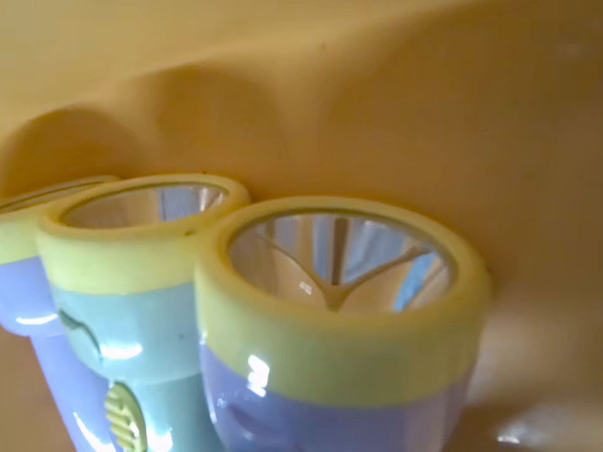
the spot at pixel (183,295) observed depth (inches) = 3
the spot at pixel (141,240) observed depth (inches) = 3
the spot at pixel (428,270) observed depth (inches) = 3
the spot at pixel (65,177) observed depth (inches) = 5
